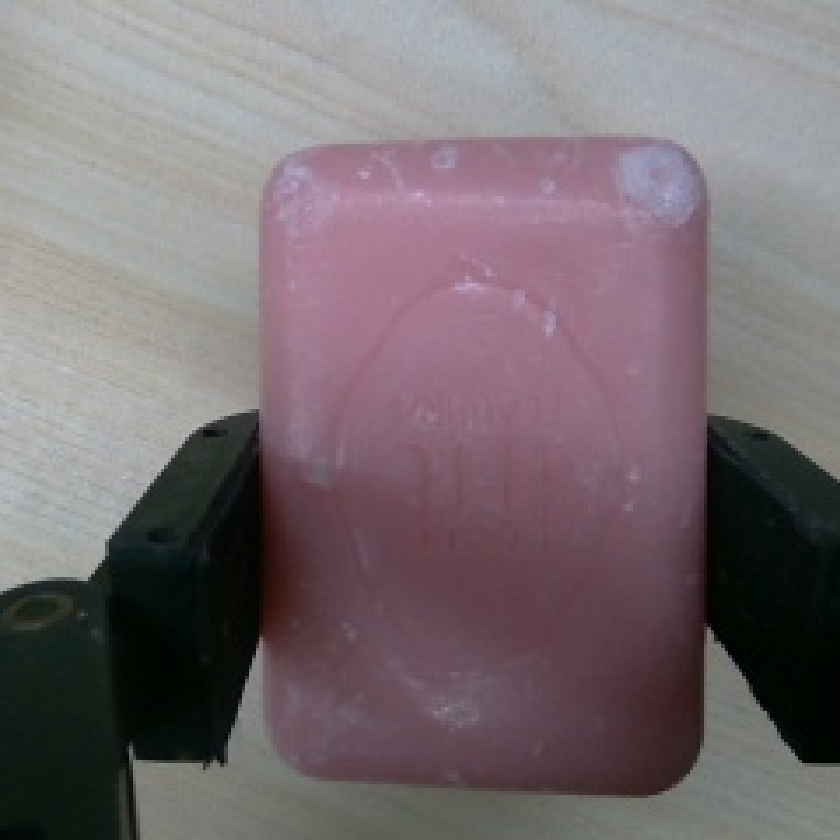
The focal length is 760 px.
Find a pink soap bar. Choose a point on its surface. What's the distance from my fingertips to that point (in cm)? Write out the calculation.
Where the fingertips would meet: at (471, 463), depth ≈ 11.2 cm
Pink soap bar: at (488, 264), depth ≈ 8.0 cm
Ahead = object depth − fingertip depth = 8.0 − 11.2 = -3.2 cm
Right of the fingertips ≈ -0.1 cm
Down from the fingertips ≈ -2.3 cm
Distance = √(ahead² + right² + down²) = √((-3.2)² + (-0.1)² + (-2.3)²) = 3.9 cm
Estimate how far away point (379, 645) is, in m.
0.084
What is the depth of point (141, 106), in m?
0.139
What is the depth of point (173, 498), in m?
0.078
